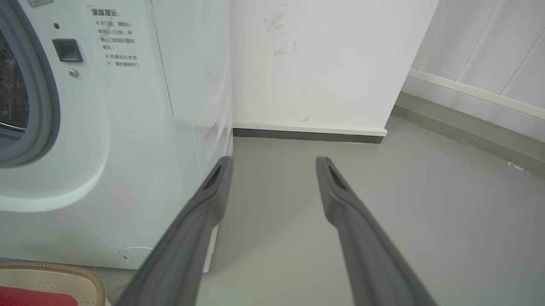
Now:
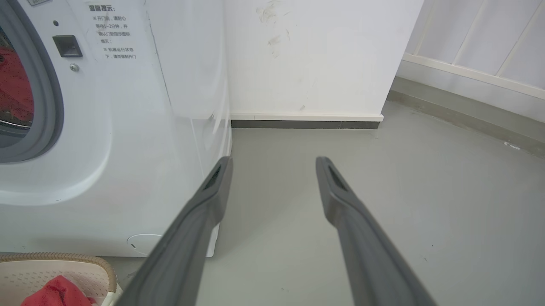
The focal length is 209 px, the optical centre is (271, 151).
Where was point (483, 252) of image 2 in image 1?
[488, 277]
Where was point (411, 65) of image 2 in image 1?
[416, 81]
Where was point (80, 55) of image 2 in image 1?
[80, 60]
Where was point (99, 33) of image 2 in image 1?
[102, 39]
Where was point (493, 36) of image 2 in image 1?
[498, 56]
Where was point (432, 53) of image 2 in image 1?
[437, 70]
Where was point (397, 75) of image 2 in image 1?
[402, 90]
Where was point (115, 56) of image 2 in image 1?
[117, 63]
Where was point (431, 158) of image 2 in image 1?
[435, 176]
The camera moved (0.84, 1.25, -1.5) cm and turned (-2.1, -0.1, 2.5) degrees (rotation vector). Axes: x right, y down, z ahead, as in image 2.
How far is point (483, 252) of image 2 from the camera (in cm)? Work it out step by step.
Same point in image 1: (488, 277)
Lens distortion: too large to triangulate
Estimated depth ~ 53.1 cm
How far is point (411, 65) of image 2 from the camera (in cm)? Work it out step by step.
Same point in image 1: (416, 81)
Lens distortion: small
Corrected for the turn = (416, 81) rotated by (2.1, 0.1, -2.5) degrees = (415, 66)
Disparity in x = 415 - 411 = 4 px, too small to triangulate
Estimated depth ~ 132.7 cm
